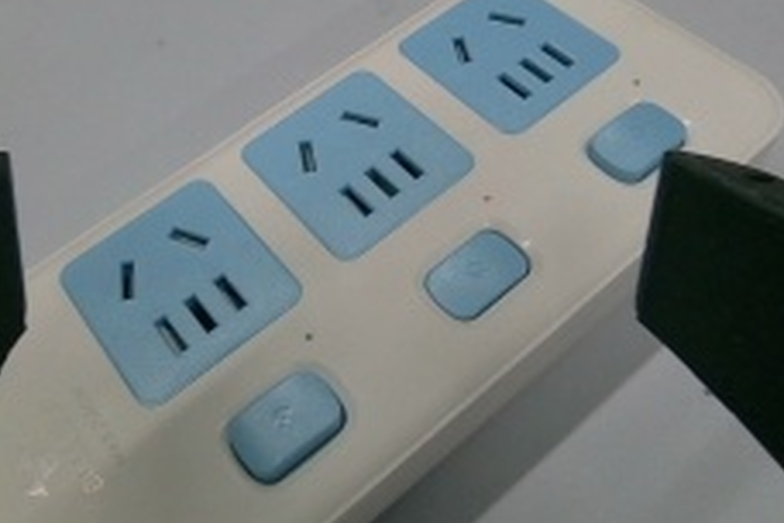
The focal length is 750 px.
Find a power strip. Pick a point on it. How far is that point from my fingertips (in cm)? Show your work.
Where the fingertips would meet: at (346, 232), depth ≈ 11.4 cm
Power strip: at (304, 311), depth ≈ 12.9 cm
Ahead = object depth - fingertip depth = 12.9 - 11.4 = 1.5 cm
Right of the fingertips ≈ -0.6 cm
Down from the fingertips ≈ 1.5 cm
Distance = √(ahead² + right² + down²) = √(1.5² + (-0.6)² + 1.5²) = 2.2 cm
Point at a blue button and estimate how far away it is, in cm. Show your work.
Location: (465, 283)
Opposite edges: (457, 252), (497, 299)
Size in the image = √((497 - 457)² + (299 - 252)²) = 62 px
Physical size ≈ 1.0 cm
Distance from the camera = focal length · physical size / size in the image = 750 · 1.0 / 62 = 12.1 cm
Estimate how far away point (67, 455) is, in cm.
12.0
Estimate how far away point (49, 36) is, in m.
0.218
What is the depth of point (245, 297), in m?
0.132
